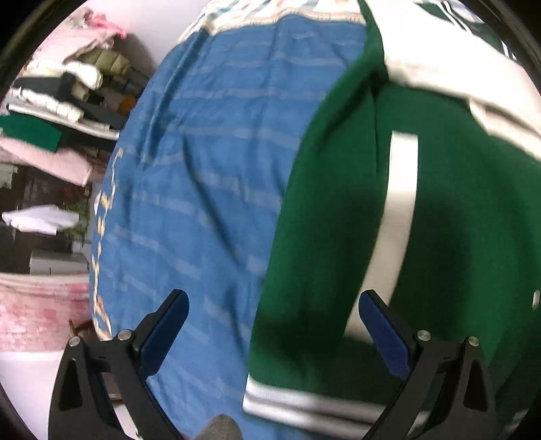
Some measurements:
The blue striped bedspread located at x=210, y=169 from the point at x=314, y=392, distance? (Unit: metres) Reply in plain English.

Straight line: 0.229 m.

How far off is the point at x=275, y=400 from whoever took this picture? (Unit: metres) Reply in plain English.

Estimated at 0.122 m.

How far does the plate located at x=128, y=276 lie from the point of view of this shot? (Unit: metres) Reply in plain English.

I don't see a plate.

